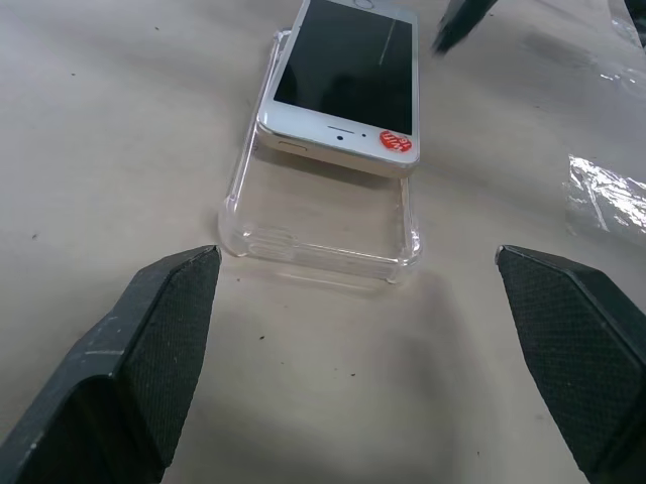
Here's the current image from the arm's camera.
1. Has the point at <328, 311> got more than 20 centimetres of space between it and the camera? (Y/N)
N
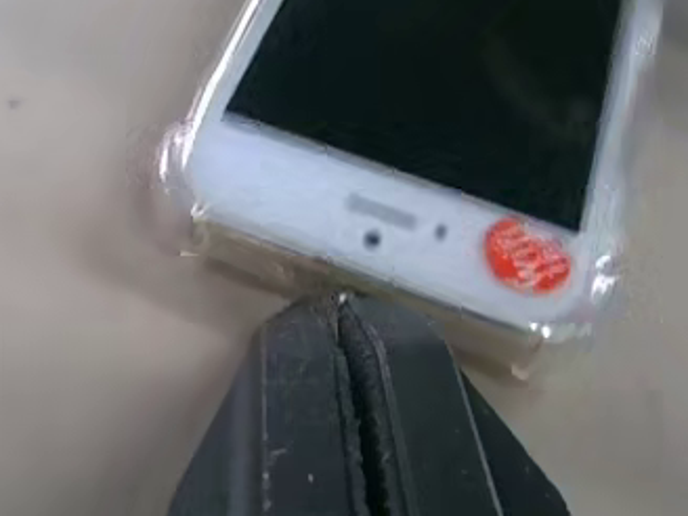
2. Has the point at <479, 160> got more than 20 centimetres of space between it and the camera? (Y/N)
N
